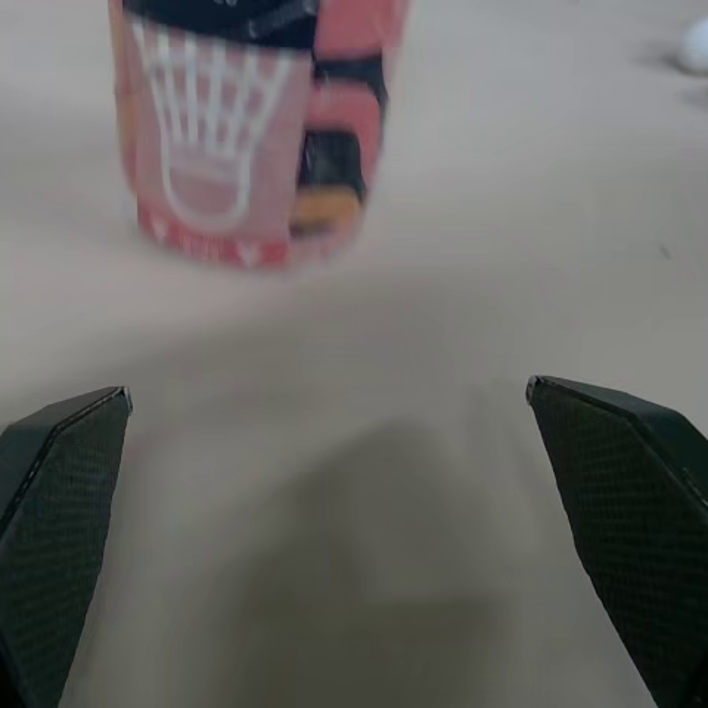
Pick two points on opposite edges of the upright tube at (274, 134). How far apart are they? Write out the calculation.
Physical span ~ 6.3 cm
Edges: (118, 134), (382, 134)
Span in the image = 382 - 118 = 264 px
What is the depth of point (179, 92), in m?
0.12
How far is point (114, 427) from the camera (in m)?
0.10
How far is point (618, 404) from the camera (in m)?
0.08
